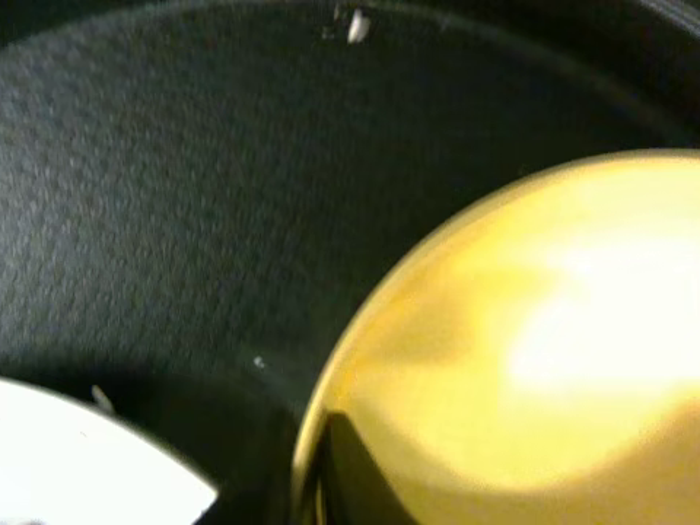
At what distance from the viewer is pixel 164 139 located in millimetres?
117

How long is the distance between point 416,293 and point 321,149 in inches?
1.79

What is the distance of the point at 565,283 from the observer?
0.111 metres

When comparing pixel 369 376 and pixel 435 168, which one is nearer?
pixel 369 376

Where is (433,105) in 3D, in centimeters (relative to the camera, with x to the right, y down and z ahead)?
(2.1, -4.1, 12.5)

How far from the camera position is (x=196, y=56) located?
0.118m

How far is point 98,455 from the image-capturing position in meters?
0.108

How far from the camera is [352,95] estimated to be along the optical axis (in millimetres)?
123

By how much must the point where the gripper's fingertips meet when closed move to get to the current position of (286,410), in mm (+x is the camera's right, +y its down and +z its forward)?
(-7, 4, 26)

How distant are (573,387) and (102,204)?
123mm

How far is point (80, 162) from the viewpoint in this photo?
115 mm

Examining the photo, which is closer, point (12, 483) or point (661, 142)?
point (12, 483)

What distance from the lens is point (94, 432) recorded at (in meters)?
0.108

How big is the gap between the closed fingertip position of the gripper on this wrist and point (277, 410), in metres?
0.028

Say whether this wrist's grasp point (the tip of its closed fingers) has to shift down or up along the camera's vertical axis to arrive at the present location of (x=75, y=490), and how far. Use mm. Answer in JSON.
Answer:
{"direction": "down", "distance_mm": 22}

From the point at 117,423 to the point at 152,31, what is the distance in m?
0.098

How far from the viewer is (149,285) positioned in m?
0.117

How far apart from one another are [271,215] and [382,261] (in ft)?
0.102

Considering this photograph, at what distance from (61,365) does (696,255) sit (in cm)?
15.0

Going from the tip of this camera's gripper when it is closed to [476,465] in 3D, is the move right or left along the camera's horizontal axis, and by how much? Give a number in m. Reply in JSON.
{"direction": "right", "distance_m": 0.037}

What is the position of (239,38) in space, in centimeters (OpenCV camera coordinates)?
(-2.8, -5.8, 11.9)

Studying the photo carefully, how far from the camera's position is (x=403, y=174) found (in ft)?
0.408

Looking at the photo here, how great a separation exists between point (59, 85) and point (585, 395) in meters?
0.149

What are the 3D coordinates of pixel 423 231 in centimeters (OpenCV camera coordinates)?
(1.9, -0.8, 12.5)
